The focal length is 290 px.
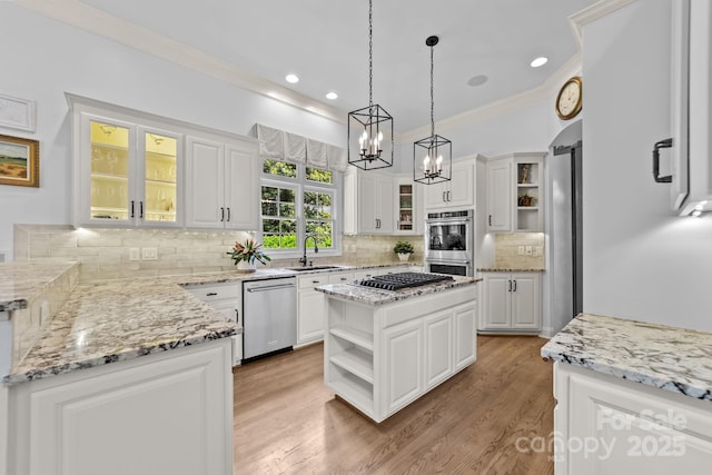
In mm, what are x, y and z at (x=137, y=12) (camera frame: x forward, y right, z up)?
(2588, -1981, 2036)

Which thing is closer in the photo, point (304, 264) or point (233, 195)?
point (233, 195)

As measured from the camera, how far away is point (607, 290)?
136 centimetres

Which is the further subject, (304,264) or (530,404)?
(304,264)

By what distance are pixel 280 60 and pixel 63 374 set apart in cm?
339

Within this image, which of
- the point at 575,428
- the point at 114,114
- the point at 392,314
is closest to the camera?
the point at 575,428

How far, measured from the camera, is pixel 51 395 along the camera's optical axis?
860 mm

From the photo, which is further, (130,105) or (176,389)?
(130,105)

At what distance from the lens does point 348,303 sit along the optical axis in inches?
92.4

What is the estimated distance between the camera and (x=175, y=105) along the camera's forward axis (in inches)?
121

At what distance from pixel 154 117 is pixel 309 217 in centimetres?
220

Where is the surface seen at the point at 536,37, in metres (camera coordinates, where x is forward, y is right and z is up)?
(2.88, 1.82, 2.02)

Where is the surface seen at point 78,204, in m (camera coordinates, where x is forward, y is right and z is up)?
(2.35, -2.28, 0.27)

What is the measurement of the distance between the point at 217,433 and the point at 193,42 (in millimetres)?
3557

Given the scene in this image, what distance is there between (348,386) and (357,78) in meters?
3.46

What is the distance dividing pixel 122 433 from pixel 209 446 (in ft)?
1.04

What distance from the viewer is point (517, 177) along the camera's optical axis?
4070mm

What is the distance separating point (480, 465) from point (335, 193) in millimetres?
3749

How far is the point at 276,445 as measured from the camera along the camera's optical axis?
181 cm

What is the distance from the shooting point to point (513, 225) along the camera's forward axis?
4.08m

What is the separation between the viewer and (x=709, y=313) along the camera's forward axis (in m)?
1.12

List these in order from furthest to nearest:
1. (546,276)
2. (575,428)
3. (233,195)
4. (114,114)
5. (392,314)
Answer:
(546,276)
(233,195)
(114,114)
(392,314)
(575,428)

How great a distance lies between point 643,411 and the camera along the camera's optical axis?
2.69 feet
